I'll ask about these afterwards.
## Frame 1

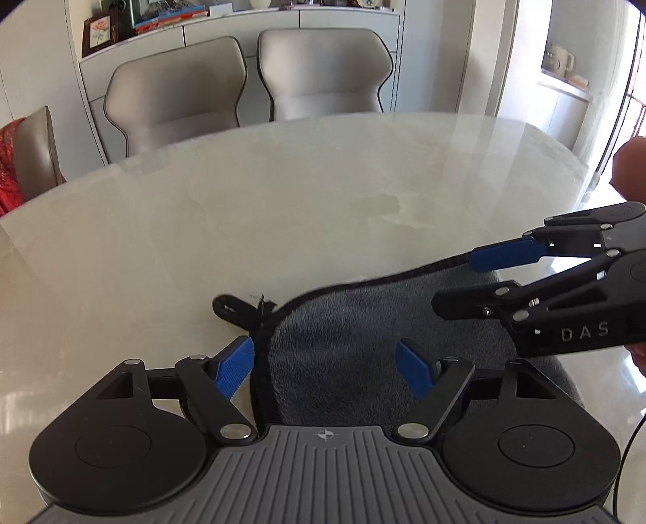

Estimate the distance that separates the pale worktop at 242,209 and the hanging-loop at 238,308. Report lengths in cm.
about 12 centimetres
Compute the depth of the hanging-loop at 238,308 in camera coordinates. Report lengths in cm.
about 19 centimetres
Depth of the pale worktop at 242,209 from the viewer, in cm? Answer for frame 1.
about 28 centimetres
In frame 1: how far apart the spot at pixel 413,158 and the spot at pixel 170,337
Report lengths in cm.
about 34 centimetres
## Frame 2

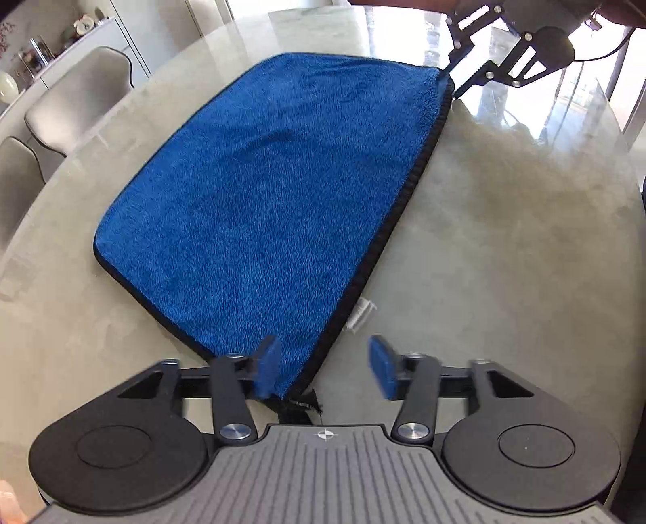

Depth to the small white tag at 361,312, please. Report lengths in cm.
about 18 centimetres
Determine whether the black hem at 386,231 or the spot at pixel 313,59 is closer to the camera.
the black hem at 386,231
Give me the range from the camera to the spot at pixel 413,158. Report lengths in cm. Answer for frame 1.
about 36 centimetres
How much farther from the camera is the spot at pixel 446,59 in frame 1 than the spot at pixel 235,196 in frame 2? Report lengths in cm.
81 centimetres
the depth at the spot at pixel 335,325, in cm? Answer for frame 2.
about 17 centimetres
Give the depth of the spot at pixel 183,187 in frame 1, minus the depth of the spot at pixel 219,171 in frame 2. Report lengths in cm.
6 centimetres
